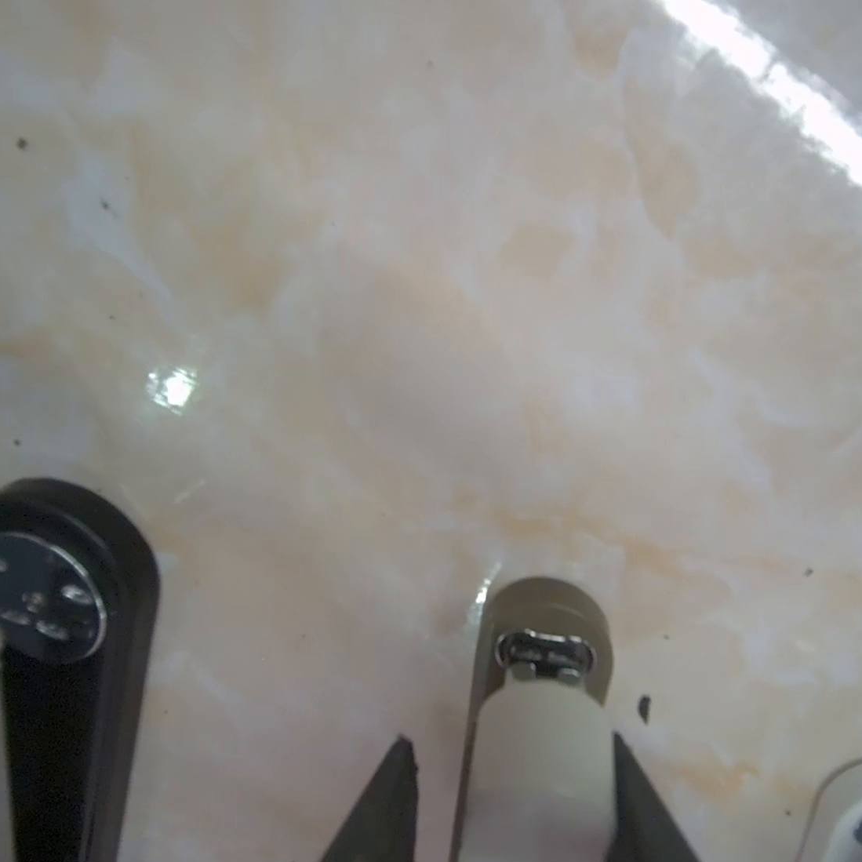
Question: Were this image turned on its side clockwise, would the small beige stapler at 542,734 be shown above or below the long black stapler at 57,602?
Answer: Below

Question: If you're looking at the long black stapler at 57,602 in the image and want to look at the small beige stapler at 542,734 next, which way do you shift your gaze, right or left?
Answer: Right

